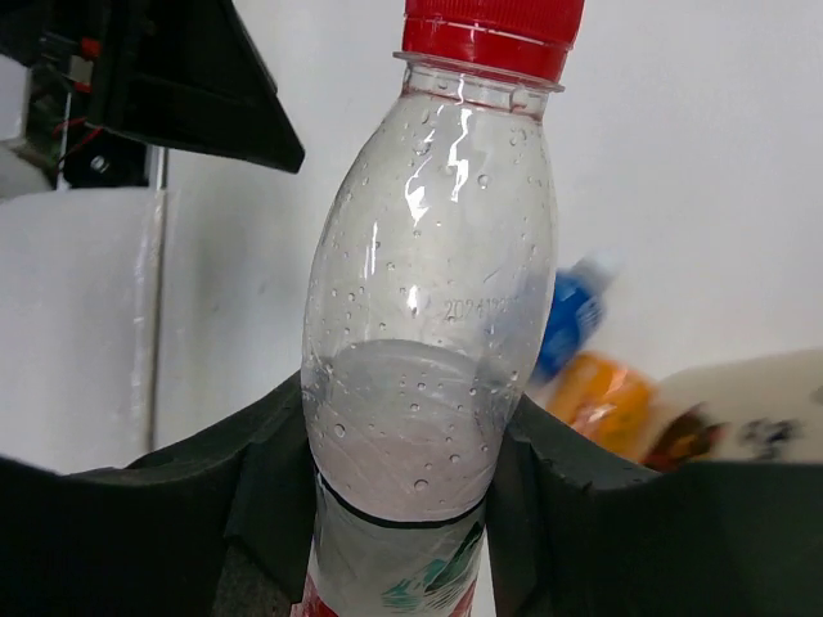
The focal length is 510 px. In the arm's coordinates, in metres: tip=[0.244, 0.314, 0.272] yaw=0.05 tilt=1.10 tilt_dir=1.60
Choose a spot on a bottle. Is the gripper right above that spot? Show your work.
Bottle: pixel (579, 309)
Going straight down, the gripper lands at: (403, 369)
Gap right in the image ≈ 0.125 m
Gap up in the image ≈ 0.064 m
Image right, in the arm's axes = (cos(yaw), sin(yaw)) = (cos(0.05), sin(0.05)) = (0.999, 0.050)
Image up, in the arm's axes = (-sin(yaw), cos(yaw)) = (-0.050, 0.999)
Move = gap right · image right + gap up · image up = 0.125 · (0.999, 0.050) + 0.064 · (-0.050, 0.999) = (0.122, 0.070) m
New position = tip + move = (0.244, 0.314) + (0.122, 0.070) = (0.366, 0.384) m
Length of the move = √(0.122² + 0.070²) = 0.141 m
Lined up (within 0.02 m)? 0.141 ≥ 0.02, so no
